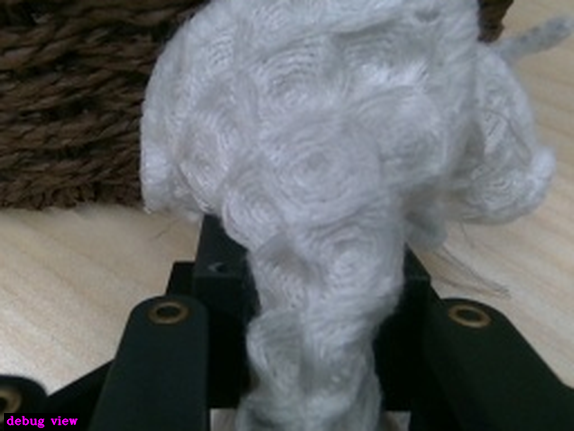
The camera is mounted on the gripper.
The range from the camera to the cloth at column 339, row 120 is 2.6in.
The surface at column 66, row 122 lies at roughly 3.9in from the camera.
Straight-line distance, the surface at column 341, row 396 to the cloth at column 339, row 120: 1.5in.
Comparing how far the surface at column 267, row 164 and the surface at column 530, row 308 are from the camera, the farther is the surface at column 530, row 308.
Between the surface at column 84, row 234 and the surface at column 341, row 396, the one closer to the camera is the surface at column 341, row 396.
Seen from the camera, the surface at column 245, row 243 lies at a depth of 2.9in.
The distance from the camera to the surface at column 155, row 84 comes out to 2.8in.
